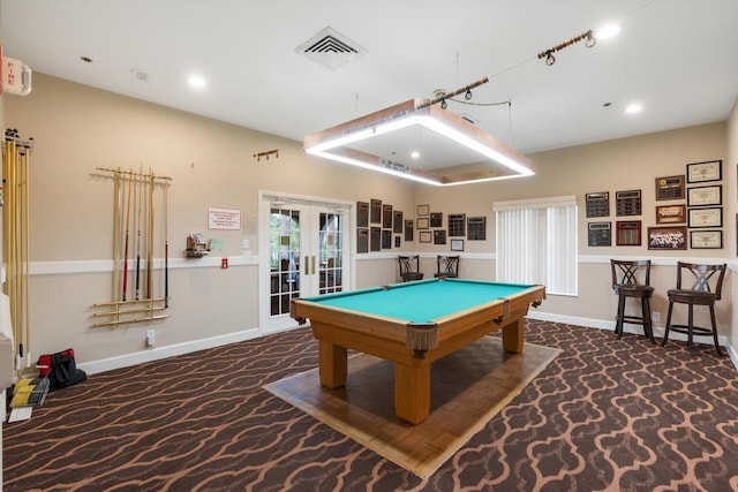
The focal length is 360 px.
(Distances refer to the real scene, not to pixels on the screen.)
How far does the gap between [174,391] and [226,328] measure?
1443 millimetres

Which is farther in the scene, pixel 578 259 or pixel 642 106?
pixel 578 259

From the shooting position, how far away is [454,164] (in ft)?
22.4

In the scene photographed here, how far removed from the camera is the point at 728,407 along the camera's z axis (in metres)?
2.83

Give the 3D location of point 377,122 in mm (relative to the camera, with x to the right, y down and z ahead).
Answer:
(59, -843, 2449)

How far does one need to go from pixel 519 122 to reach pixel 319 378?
12.7 ft

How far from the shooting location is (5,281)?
9.91 ft

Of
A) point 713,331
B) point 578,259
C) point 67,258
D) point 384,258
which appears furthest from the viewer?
point 384,258

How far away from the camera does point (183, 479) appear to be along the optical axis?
2029 millimetres

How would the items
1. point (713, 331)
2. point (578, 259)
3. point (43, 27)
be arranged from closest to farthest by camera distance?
point (43, 27) < point (713, 331) < point (578, 259)

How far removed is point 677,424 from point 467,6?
130 inches

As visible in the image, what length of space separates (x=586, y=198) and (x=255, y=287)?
5.03 meters

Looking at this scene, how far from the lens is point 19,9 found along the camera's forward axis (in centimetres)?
246

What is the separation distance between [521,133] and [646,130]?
5.38 feet

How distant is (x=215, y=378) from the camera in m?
3.45

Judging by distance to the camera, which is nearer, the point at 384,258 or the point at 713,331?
the point at 713,331

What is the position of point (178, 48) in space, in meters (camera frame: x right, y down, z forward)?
(-1.55, -1.60, 2.91)

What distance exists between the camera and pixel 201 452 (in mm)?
2281

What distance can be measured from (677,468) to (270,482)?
238cm

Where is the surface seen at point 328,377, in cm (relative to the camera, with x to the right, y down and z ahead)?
(-36, 117, 320)

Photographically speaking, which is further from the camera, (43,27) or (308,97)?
(308,97)

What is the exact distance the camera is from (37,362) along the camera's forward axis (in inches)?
129

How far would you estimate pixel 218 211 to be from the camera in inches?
176
